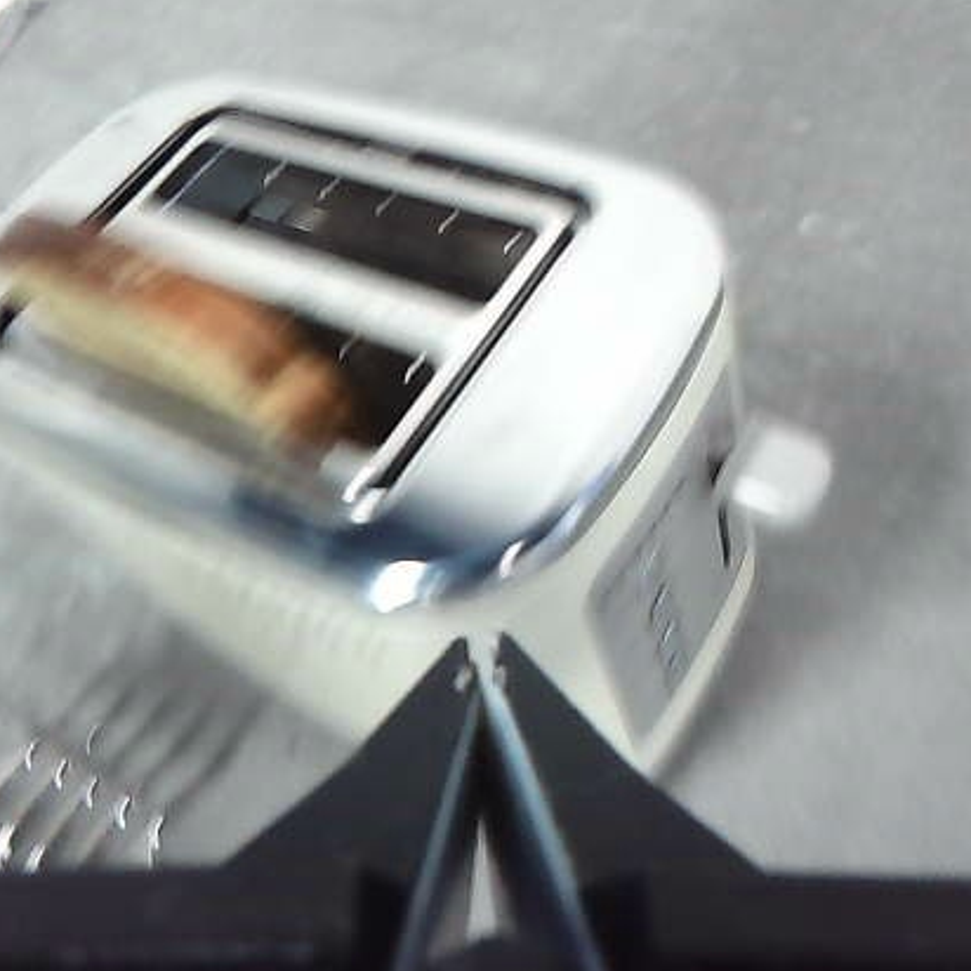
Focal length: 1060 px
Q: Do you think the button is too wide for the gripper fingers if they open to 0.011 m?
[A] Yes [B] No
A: A
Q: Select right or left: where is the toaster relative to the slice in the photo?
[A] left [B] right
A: B
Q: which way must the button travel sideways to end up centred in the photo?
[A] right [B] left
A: B
